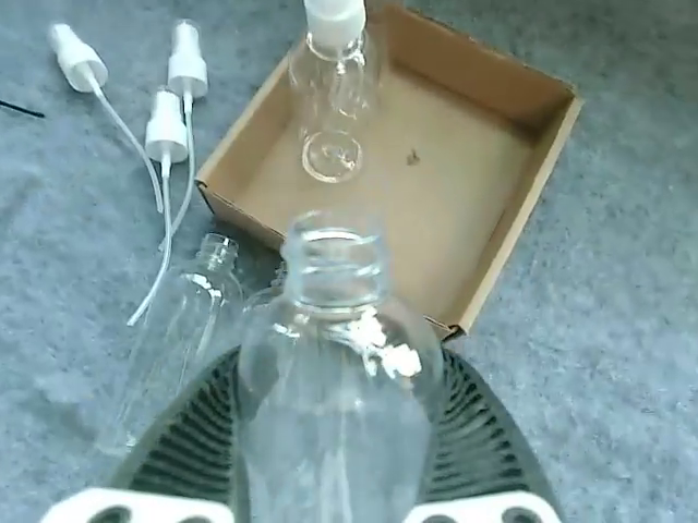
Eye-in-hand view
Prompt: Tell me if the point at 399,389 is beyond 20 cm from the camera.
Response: No.

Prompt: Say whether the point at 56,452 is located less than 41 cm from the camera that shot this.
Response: Yes.

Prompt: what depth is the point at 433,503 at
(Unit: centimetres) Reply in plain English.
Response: The point at 433,503 lies at roughly 8.1 cm from the camera.

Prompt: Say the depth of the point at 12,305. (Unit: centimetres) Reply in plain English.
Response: The point at 12,305 appears at a camera distance of 26.0 cm.

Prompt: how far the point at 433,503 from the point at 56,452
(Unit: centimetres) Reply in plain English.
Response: Between the point at 433,503 and the point at 56,452, the distance is 23.0 cm.

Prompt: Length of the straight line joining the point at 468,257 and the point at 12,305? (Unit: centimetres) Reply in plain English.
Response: The direct distance between the point at 468,257 and the point at 12,305 works out to 24.8 cm.

